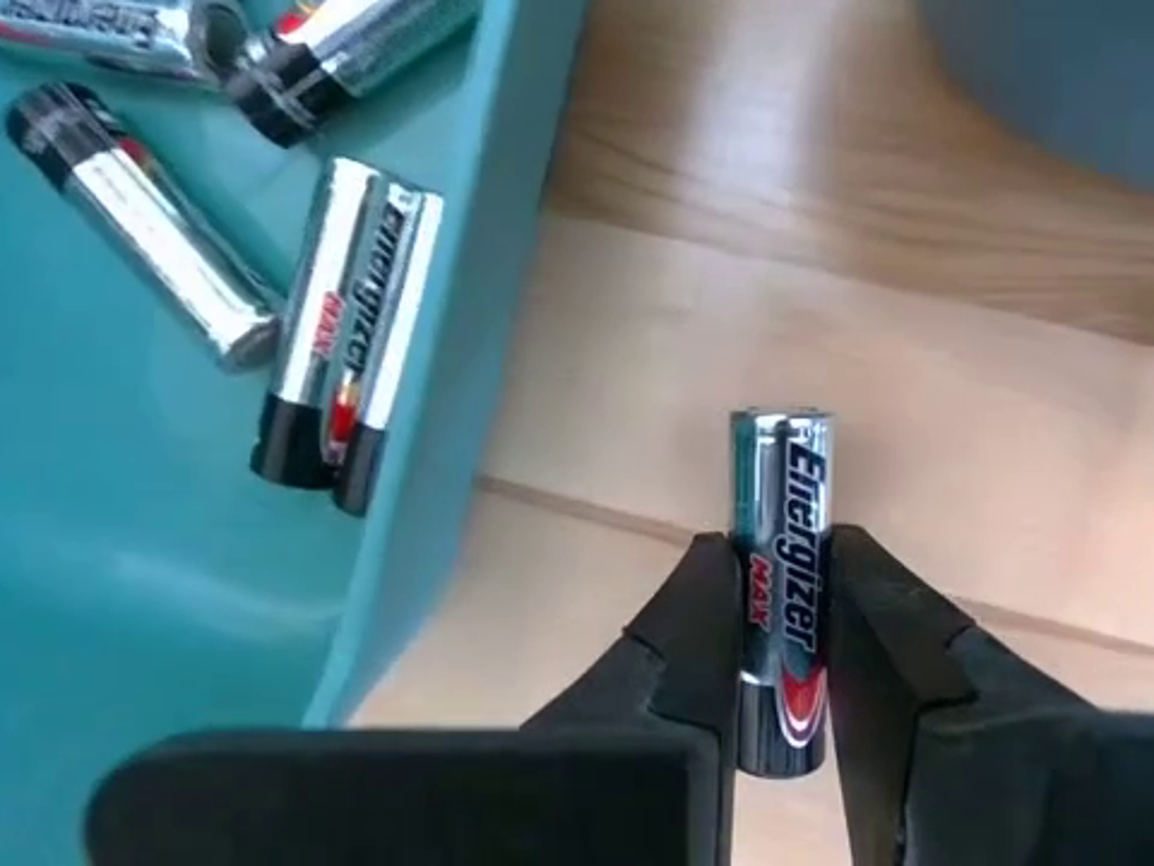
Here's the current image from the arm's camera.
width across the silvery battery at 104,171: 12 mm
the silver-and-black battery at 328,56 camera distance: 111 mm
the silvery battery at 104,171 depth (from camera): 116 mm
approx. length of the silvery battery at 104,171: 52 mm
